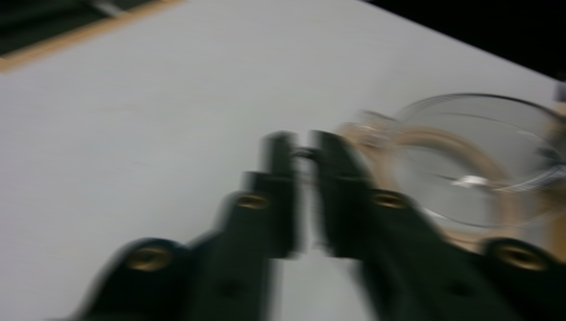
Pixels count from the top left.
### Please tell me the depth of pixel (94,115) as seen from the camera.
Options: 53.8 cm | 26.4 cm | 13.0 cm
26.4 cm

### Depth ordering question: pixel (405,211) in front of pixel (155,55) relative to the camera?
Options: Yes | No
Yes

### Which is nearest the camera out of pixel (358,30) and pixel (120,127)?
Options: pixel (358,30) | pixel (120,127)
pixel (120,127)

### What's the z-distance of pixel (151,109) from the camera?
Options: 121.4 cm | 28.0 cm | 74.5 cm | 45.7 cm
28.0 cm

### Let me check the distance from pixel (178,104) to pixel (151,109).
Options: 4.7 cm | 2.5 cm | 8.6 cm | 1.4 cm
2.5 cm

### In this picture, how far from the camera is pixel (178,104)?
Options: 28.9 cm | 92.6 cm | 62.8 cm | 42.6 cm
28.9 cm

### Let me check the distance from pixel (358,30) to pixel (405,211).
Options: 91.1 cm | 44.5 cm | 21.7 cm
44.5 cm

